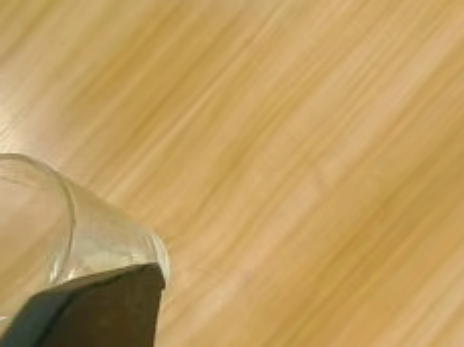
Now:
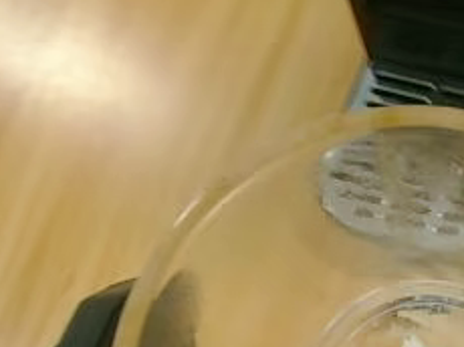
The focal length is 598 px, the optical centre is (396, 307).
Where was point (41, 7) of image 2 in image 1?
out of view
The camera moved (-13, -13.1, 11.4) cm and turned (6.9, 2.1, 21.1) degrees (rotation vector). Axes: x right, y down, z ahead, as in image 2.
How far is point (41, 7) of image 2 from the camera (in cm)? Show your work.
Same point in image 1: out of view, so can't triangulate
Estimated depth ~ 30.8 cm
